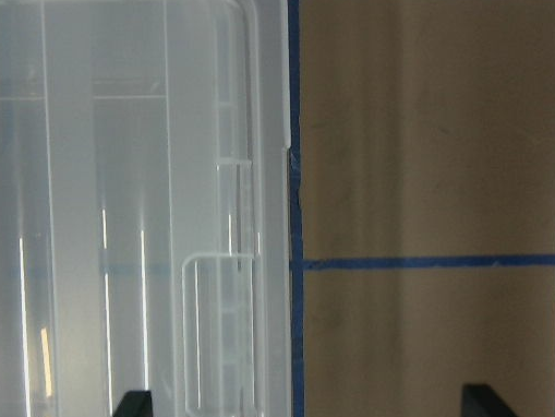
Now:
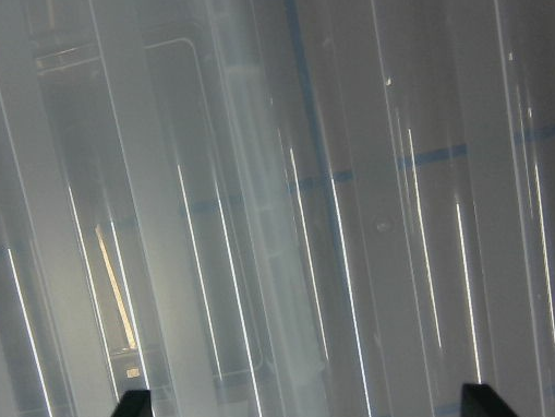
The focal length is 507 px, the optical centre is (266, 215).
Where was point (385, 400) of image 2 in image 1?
out of view
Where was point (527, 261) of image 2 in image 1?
hidden
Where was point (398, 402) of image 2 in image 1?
out of view
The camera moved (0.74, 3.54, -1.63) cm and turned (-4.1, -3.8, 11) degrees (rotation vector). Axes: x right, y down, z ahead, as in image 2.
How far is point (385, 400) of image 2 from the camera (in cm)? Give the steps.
Match in image 1: out of view, so can't triangulate
Depth ≈ 49.0 cm
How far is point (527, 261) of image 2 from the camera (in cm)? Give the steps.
Match in image 1: hidden, so can't triangulate
Depth ≈ 46.7 cm
